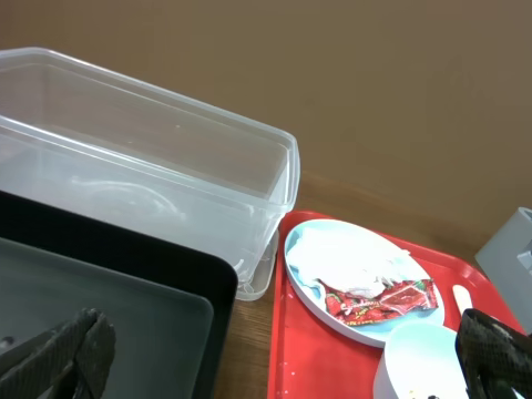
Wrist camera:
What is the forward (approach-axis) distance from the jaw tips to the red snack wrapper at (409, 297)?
About 8.6 in.

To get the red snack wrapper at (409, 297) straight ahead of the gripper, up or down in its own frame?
Down.

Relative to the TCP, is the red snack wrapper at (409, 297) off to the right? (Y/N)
Y.

